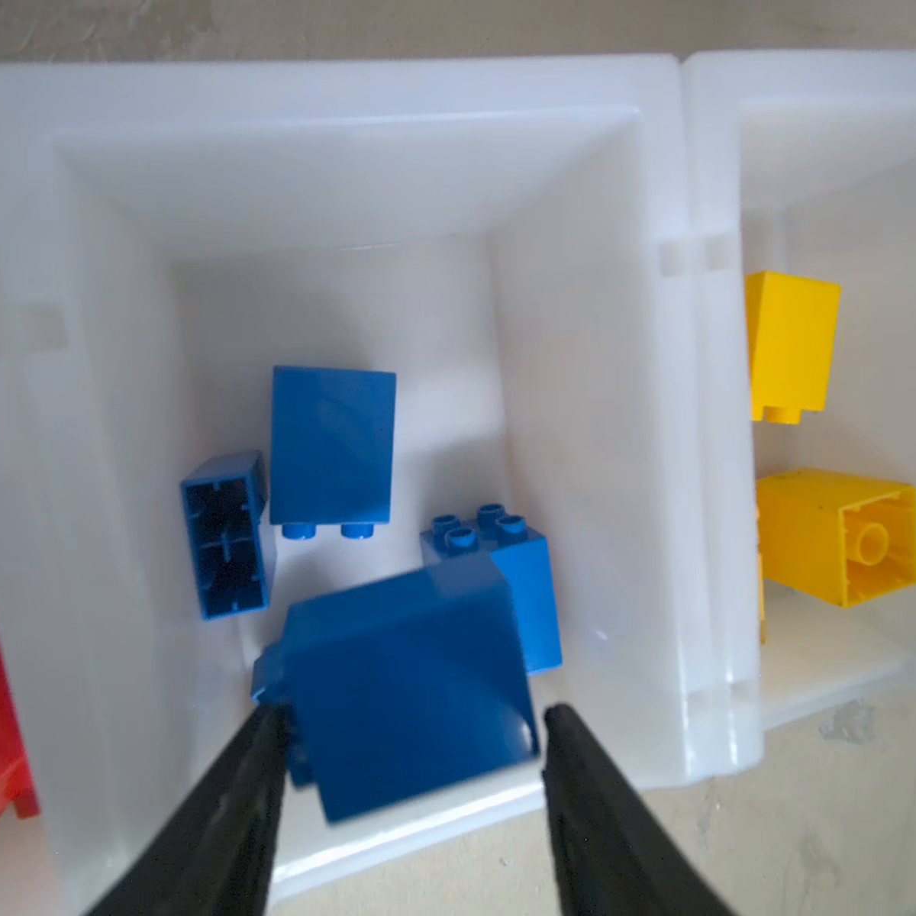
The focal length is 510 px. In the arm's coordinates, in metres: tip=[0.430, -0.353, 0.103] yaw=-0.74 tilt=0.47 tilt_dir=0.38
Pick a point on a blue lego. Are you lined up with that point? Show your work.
Blue lego: pixel (333, 408)
Going straight down, the gripper lands at: (411, 739)
Offset right in the picture ~ -0.010 m
Offset up in the picture ~ 0.057 m
Picture right, in the arm's axes = (cos(yaw), sin(yaw)) = (cos(-0.74), sin(-0.74)) = (0.738, -0.674)
Picture up, in the arm's axes = (-sin(yaw), cos(yaw)) = (0.674, 0.738)
Move = offset right * picture right + offset up * picture up = -0.010 * (0.738, -0.674) + 0.057 * (0.674, 0.738) = (0.031, 0.049) m
Goal = tip + move = (0.430, -0.353) + (0.031, 0.049) = (0.461, -0.304) m
Length of the move = sqrt(0.031**2 + 0.049**2) = 0.058 m
Lined up (within 0.02 m)? 0.058 >= 0.02, so no
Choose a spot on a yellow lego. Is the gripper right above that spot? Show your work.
Yellow lego: pixel (837, 523)
Going straight down, the gripper lands at: (411, 739)
Offset right in the picture ~ 0.145 m
Offset up in the picture ~ 0.023 m
Picture right, in the arm's axes = (cos(yaw), sin(yaw)) = (cos(-0.74), sin(-0.74)) = (0.738, -0.674)
Picture up, in the arm's axes = (-sin(yaw), cos(yaw)) = (0.674, 0.738)
Move = offset right * picture right + offset up * picture up = 0.145 * (0.738, -0.674) + 0.023 * (0.674, 0.738) = (0.123, -0.081) m
Goal = tip + move = (0.430, -0.353) + (0.123, -0.081) = (0.553, -0.434) m
Length of the move = sqrt(0.123**2 + (-0.081)**2) = 0.147 m
Lined up (within 0.02 m)? 0.147 >= 0.02, so no
